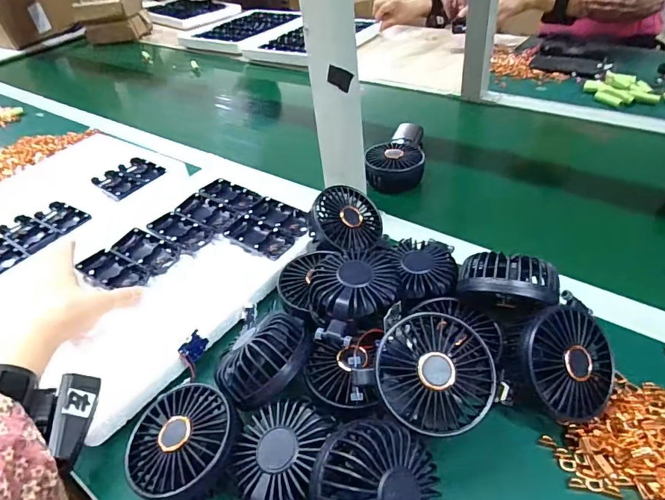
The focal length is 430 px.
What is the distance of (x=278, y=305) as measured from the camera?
45.6 cm

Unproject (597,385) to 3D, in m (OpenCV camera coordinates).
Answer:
(0.213, 0.109, 0.346)

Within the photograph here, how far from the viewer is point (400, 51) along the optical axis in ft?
4.131

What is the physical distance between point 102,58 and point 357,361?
1.875m

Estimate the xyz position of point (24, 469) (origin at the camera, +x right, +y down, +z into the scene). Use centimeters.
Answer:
(-20.1, 14.3, 28.0)

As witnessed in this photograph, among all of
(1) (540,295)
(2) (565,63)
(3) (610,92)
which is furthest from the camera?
(2) (565,63)

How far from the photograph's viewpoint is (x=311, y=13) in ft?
1.470

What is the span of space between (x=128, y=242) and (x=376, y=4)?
1.101 metres

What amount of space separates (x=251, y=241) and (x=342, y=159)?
0.505 ft

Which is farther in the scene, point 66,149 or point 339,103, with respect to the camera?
point 66,149

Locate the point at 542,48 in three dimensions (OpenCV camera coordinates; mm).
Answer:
(500, -479, 1034)

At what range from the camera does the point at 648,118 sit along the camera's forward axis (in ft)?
2.501

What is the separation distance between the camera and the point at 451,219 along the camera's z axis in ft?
3.687

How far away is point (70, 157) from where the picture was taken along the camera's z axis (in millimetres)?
789

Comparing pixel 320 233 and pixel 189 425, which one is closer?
pixel 189 425

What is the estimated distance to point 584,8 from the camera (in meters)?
0.987

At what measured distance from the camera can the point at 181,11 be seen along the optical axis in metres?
1.791

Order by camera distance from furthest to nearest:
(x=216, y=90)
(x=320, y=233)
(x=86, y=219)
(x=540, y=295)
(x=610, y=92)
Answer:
(x=216, y=90), (x=610, y=92), (x=86, y=219), (x=320, y=233), (x=540, y=295)

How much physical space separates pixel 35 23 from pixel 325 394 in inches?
76.30

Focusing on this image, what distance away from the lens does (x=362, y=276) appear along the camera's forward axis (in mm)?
387

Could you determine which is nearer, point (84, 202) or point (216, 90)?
point (84, 202)

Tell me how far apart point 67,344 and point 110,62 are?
1666mm

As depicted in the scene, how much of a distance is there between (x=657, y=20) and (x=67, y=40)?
1950mm
